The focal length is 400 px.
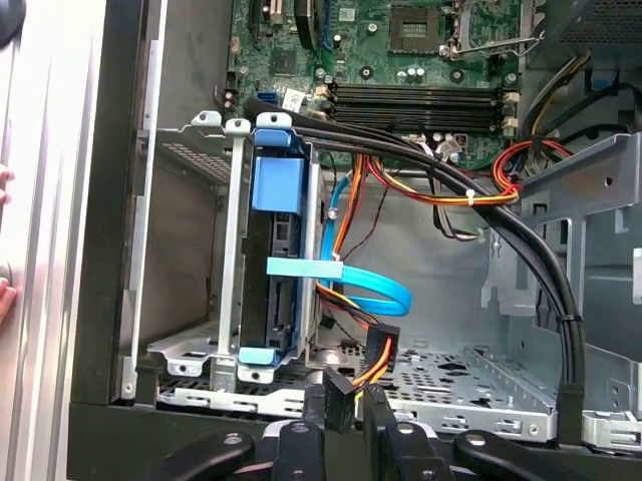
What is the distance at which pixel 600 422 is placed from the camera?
165mm

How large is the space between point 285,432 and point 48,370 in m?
0.362

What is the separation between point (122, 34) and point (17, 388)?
35.2 cm

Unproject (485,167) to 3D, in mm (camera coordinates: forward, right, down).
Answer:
(318, 132, -62)

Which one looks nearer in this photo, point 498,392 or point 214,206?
point 498,392

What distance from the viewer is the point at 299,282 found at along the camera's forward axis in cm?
20.2

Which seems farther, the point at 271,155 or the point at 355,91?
the point at 355,91

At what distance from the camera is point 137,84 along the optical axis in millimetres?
186

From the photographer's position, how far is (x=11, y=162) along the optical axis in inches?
14.89

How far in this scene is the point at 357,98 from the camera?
1.078ft

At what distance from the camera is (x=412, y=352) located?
1.039 ft

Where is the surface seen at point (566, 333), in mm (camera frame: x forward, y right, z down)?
(196, 122, 44)

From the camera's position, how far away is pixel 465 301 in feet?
1.101

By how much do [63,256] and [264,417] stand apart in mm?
297

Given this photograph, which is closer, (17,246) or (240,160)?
(240,160)

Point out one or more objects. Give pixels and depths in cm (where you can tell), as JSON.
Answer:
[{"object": "drive cage", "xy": [229, 250], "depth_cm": 19.6}, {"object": "disk", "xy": [259, 241], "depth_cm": 19.6}, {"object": "motherboard", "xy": [420, 60], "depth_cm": 33.1}, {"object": "black cable connector", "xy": [340, 385]}, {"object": "light-blue flat data cable", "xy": [371, 287]}]

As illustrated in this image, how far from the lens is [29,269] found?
37.2 centimetres

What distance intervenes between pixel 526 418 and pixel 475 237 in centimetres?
15.7
